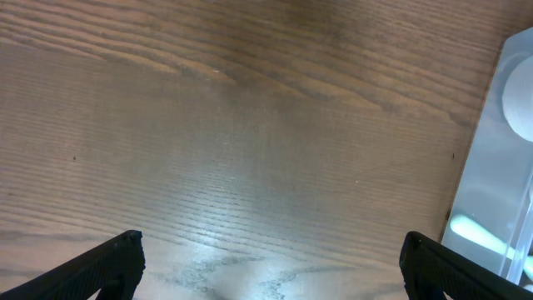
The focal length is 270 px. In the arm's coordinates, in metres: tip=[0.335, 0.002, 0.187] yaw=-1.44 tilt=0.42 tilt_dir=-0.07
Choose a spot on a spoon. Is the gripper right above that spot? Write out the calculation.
Spoon: at (465, 227)
Going straight down, the gripper lands at: (250, 172)
Gap right in the image ≈ 0.254 m
Gap up in the image ≈ -0.065 m
Image right, in the arm's axes = (cos(yaw), sin(yaw)) = (cos(-1.44), sin(-1.44)) = (0.130, -0.991)
Image up, in the arm's axes = (-sin(yaw), cos(yaw)) = (0.991, 0.130)
Move = gap right × image right + gap up × image up = 0.254 × (0.130, -0.991) + (-0.065) × (0.991, 0.130) = (-0.031, -0.260) m
New position = tip + move = (0.335, 0.002) + (-0.031, -0.260) = (0.304, -0.258) m
Distance to move = √((-0.031)² + (-0.260)²) = 0.262 m
Lined up (within 0.02 m)? 0.262 ≥ 0.02, so no
